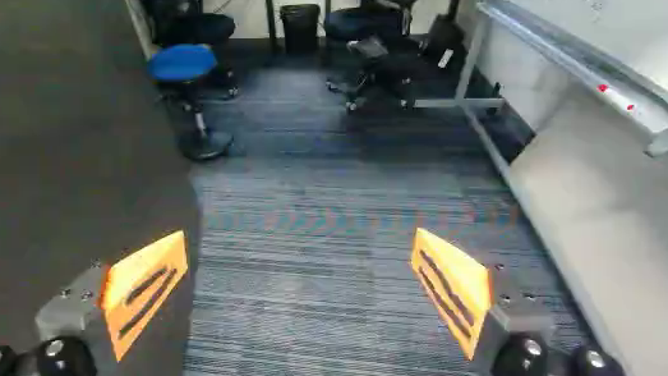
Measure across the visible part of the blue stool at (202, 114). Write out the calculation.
Actual span ≈ 59.2 cm
Edge pixels: (174, 46), (219, 154)
Span in pixels = √((219 - 174)² + (154 - 46)²) = 117 px
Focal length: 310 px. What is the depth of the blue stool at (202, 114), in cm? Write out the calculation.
Distance from the camera = focal length × actual span / span in pixels = 310 × 59.2 / 117 = 156.9 cm
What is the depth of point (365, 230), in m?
1.30
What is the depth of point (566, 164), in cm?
114.3
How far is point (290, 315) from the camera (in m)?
1.04
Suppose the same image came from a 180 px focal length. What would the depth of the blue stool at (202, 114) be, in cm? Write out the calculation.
Distance from the camera = focal length × actual span / span in pixels = 180 × 59.2 / 117 = 91.1 cm
